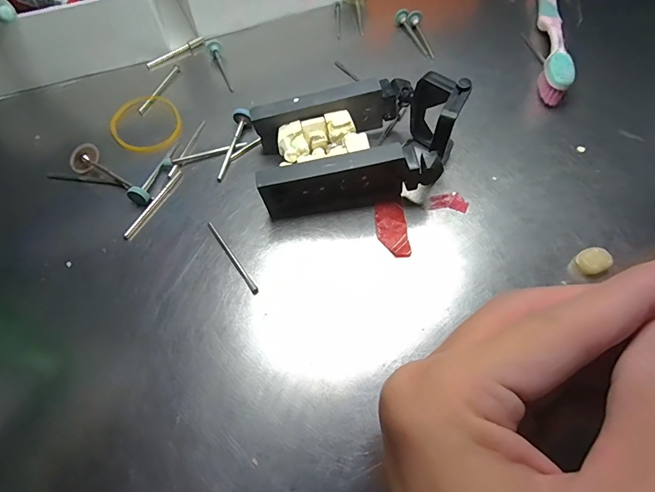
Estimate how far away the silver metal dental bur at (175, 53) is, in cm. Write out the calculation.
Edge pixels: (148, 69), (205, 40)
Physical span ≈ 4.3 cm
Span in the image = √((205 - 148)² + (69 - 40)²) = 64 px
Focal length ≈ 380 px
Distance = focal length × physical span / span in the image = 380 × 4.3 / 64 = 25.5 cm
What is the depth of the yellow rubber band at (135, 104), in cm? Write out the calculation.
Edge pixels: (109, 124), (182, 124)
Physical span ≈ 4.2 cm
Span in the image = 182 - 109 = 73 px
Distance = focal length × physical span / span in the image = 380 × 4.2 / 73 = 21.9 cm
